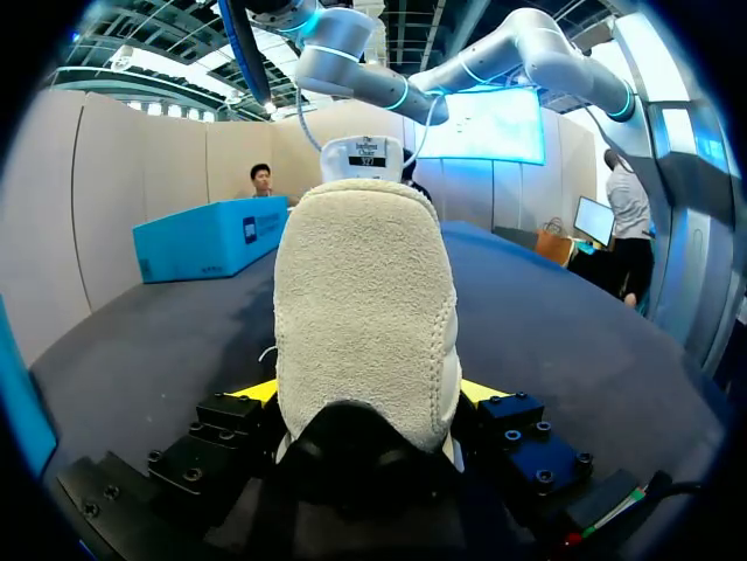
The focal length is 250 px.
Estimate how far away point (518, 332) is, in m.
0.202
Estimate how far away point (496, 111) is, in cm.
134.6
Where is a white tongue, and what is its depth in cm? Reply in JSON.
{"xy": [367, 297], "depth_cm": 6.5}
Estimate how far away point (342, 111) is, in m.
2.011
